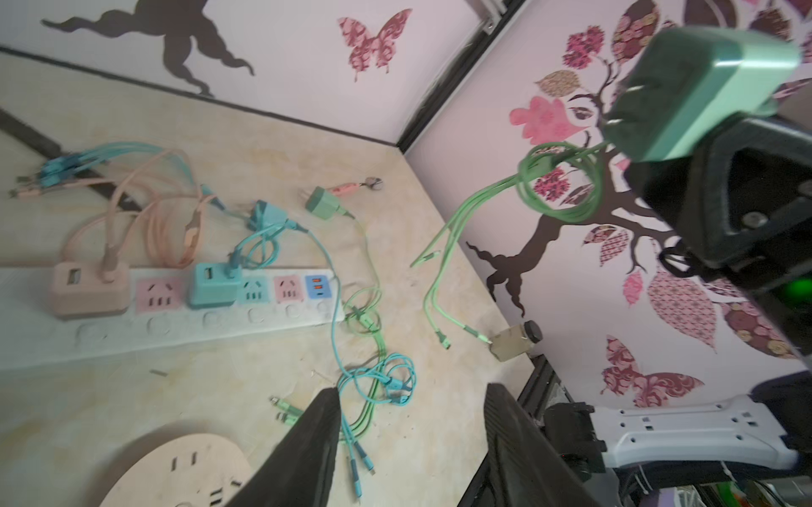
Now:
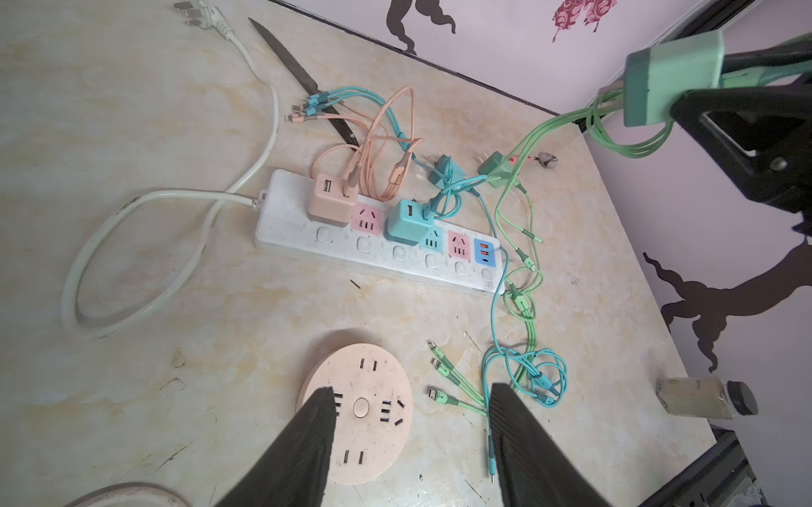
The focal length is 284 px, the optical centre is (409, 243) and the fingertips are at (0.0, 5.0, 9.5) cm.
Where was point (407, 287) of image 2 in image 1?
[234, 350]
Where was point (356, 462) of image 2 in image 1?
out of view
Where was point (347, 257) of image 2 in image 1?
[135, 348]
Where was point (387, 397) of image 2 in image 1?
[216, 486]
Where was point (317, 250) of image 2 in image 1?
[82, 355]
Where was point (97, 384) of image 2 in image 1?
out of view
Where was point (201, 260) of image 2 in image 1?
out of view
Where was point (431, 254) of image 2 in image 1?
[255, 308]
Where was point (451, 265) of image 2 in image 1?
[281, 311]
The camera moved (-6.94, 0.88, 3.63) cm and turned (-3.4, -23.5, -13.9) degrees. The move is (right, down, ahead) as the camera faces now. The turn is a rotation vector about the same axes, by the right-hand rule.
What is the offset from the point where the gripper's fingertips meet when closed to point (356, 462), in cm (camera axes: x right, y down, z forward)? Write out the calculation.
In image 1: out of view, so can't triangulate
Depth by eye: about 23.0 cm
Right of the camera: about -4.3 cm
Down from the camera: about 16.7 cm
From the fingertips = (right, down, depth) - fingertips = (-4.3, 16.7, 23.0) - (0.0, 5.0, 9.5) = (-4.3, 11.7, 13.5) cm
Would closing now pinch that exact spot? no
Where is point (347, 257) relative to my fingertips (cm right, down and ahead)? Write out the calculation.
In image 1: (135, 348)
Lens distortion: small
Without the rotation = (135, 348) rotated by (3.4, 23.5, 13.9) degrees = (294, 267)
Shift in x = 294 - 347 = -53 px
Pixels from centre = 294 - 409 = -115 px
Depth = (focal length * move right - pixels from centre * move ahead) / shift = (284 * (-6.94) - (-115) * 3.63) / (-53) = (-1970.96 - (-417.45)) / (-53) = -1553.51 / (-53) = 29.3 cm
Right of the camera = (x - centre x) * depth / focal length = (347 - 409) * 29.3 / 284 = -6.4 cm
Down from the camera = (y - centre y) * depth / focal length = (257 - 243) * 29.3 / 284 = 1.4 cm
From the fingertips = (right, down, depth) - fingertips = (-6.4, 1.4, 29.3) - (0.0, 5.0, 9.5) = (-6.4, -3.6, 19.8) cm
Would closing now pinch that exact spot? no
